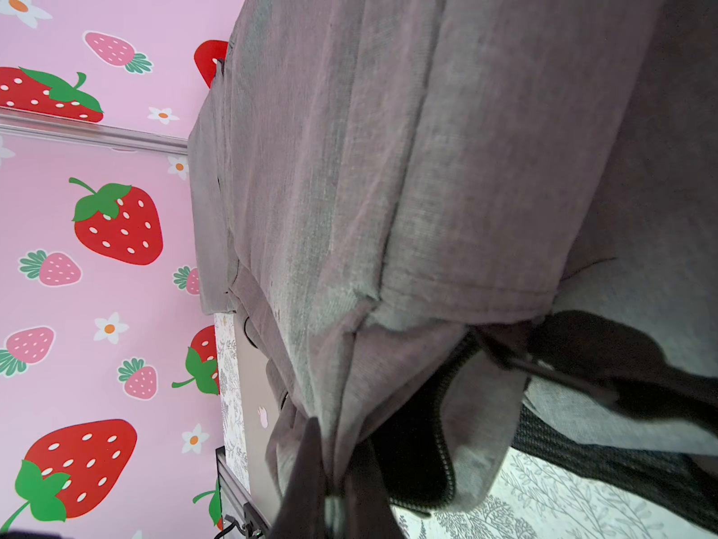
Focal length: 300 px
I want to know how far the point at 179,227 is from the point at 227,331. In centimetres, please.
30.8 cm
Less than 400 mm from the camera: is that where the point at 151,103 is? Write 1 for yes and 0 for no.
0
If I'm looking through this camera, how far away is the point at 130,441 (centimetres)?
62.6 cm
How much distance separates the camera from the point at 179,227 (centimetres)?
73.2 cm
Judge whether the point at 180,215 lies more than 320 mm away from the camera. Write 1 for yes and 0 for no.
1
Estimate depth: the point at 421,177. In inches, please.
2.7 in
